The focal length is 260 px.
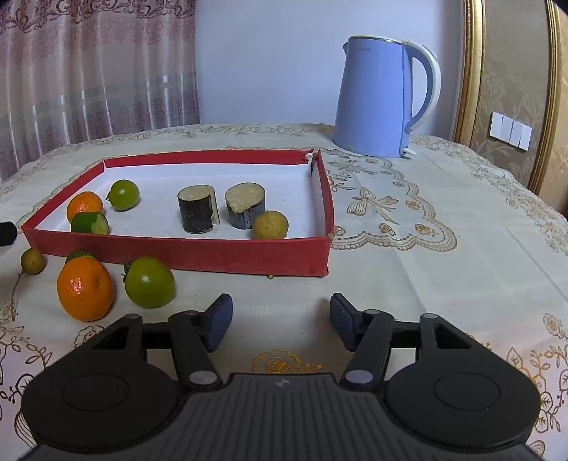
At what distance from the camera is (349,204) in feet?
0.938

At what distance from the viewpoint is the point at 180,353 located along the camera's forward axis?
0.065 meters

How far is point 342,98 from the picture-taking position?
0.450 metres

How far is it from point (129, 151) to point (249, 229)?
0.404 metres

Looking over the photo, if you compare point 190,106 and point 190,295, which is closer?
point 190,295

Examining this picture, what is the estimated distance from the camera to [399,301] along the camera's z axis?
17.1cm

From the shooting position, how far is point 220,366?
12.9 centimetres

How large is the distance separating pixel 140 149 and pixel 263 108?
2.700ft

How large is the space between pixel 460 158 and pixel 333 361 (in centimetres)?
61.3

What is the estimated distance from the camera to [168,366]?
114mm

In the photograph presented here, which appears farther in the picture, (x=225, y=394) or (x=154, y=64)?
(x=154, y=64)

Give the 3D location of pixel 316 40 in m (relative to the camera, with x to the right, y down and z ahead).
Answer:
(0.143, -0.810, 0.877)

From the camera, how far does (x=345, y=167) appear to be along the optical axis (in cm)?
38.6

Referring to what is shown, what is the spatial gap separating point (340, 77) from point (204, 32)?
74.3 cm

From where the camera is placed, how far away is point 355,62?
392 mm

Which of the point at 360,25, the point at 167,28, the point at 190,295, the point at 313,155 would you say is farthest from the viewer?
the point at 167,28

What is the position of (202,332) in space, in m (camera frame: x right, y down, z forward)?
(-0.028, 0.034, 0.086)

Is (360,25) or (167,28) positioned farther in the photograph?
(167,28)

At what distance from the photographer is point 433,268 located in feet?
0.658

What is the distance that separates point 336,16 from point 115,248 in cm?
113.1

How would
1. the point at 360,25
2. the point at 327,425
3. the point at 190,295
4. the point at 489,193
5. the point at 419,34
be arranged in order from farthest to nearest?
the point at 360,25 > the point at 419,34 > the point at 489,193 > the point at 190,295 > the point at 327,425

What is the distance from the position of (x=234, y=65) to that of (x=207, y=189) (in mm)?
1156

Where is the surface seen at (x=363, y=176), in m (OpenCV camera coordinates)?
(0.116, -0.084, 0.358)
